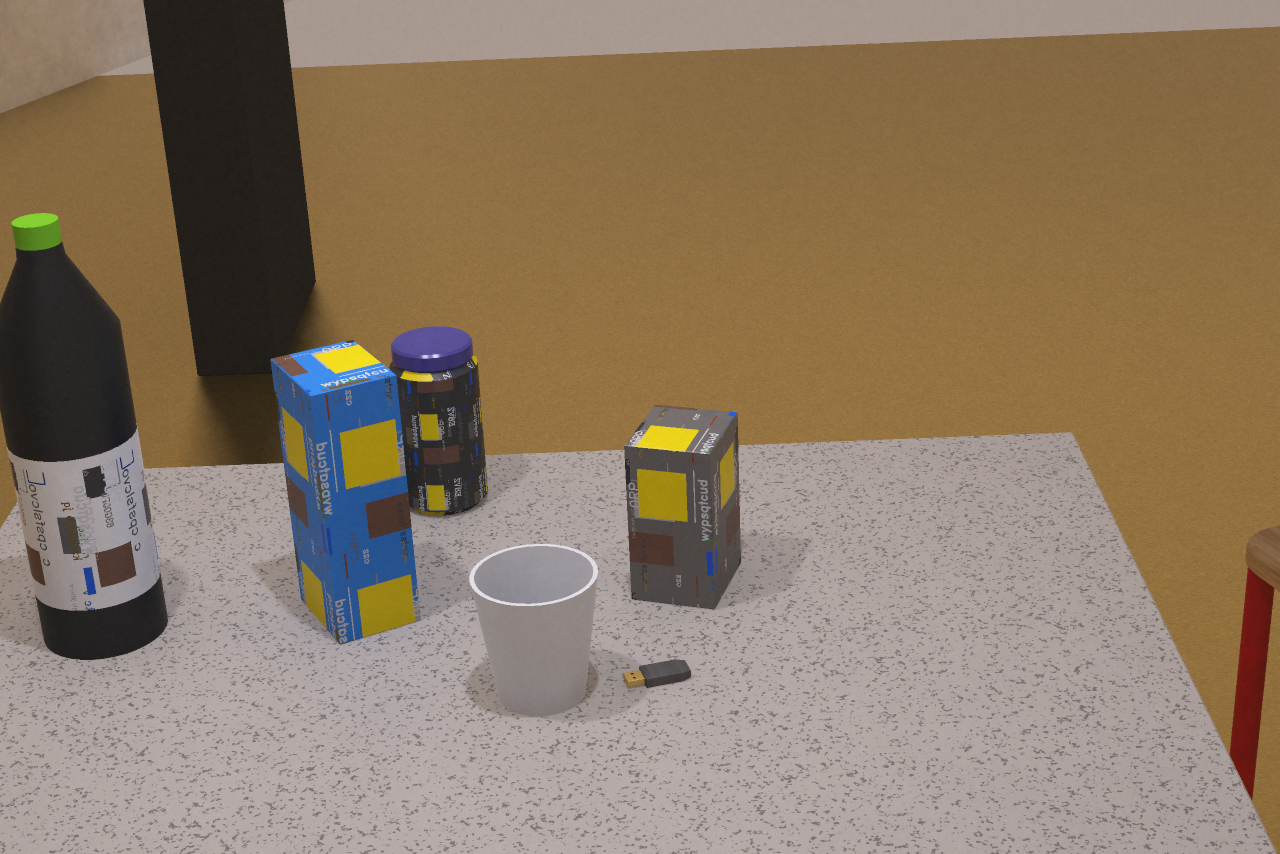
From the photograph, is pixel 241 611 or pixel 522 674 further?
pixel 241 611

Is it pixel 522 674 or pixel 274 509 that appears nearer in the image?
pixel 522 674

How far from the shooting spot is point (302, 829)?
1209 millimetres

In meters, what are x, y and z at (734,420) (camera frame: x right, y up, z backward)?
(0.068, 0.005, -1.435)

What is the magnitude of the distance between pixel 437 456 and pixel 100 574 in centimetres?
29.1

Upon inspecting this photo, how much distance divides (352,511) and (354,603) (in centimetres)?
7.1

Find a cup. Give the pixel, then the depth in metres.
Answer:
[537, 634], 1.276 metres

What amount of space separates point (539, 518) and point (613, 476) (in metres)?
0.09

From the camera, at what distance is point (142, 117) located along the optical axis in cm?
543.2

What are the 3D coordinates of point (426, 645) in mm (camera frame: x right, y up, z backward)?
(-151, -154, -1402)

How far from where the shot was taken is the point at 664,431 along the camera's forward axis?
1.42m

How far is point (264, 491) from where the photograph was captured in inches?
64.54

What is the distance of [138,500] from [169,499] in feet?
0.82

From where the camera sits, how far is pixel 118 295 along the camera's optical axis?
415.2 cm

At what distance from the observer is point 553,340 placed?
150.53 inches

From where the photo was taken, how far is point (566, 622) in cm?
127.9

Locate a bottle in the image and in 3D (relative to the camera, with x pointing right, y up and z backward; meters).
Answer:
(76, 455), at (-0.380, -0.019, -1.339)

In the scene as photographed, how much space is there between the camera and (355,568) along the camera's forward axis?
139.1 centimetres

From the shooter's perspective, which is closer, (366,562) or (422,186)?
(366,562)
